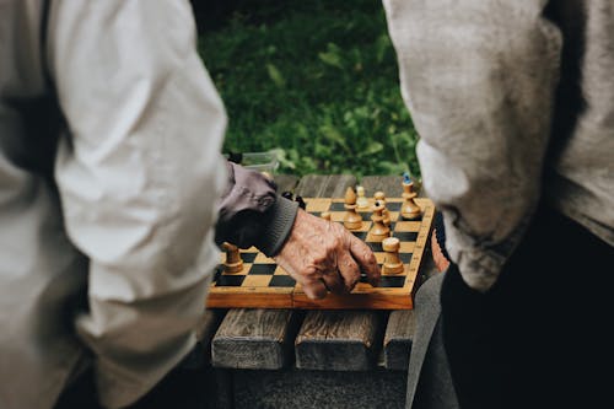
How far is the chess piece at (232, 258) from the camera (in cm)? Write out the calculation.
Edge pixels: (231, 244), (232, 274)
True size ≈ 8.2 cm
Apparent size = √((232 - 231)² + (274 - 244)²) = 30 px
Focal length ≈ 940 px
Distance from the camera = focal length × true size / apparent size = 940 × 8.2 / 30 = 256.9 cm
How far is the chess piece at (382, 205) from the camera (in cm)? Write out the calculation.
Edge pixels: (378, 191), (386, 226)
True size ≈ 10.4 cm
Apparent size = √((386 - 378)² + (226 - 191)²) = 36 px
Distance from the camera = focal length × true size / apparent size = 940 × 10.4 / 36 = 271.6 cm
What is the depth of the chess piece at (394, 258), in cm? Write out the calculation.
Edge pixels: (393, 237), (393, 275)
True size ≈ 9.9 cm
Apparent size = 275 - 237 = 38 px
Distance from the camera = focal length × true size / apparent size = 940 × 9.9 / 38 = 244.9 cm
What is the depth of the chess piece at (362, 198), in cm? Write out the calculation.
Edge pixels: (361, 185), (362, 208)
True size ≈ 7.0 cm
Apparent size = √((362 - 361)² + (208 - 185)²) = 23 px
Distance from the camera = focal length × true size / apparent size = 940 × 7.0 / 23 = 286.1 cm
